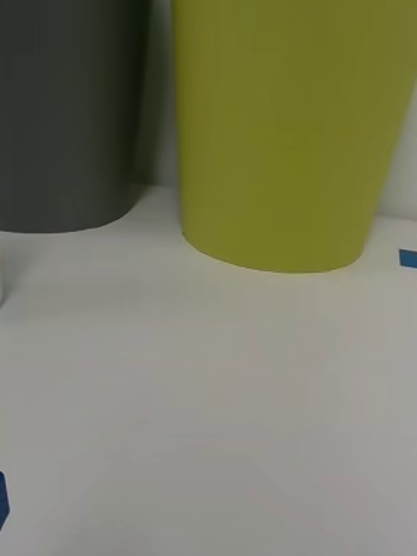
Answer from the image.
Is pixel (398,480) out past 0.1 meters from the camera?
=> Yes
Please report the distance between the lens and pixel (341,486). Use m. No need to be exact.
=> Approx. 0.24 meters
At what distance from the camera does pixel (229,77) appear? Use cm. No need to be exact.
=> Approx. 38 centimeters
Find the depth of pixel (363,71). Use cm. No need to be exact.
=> Approx. 37 centimeters
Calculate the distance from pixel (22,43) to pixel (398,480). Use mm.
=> Approx. 354 millimeters
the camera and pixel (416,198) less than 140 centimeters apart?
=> Yes
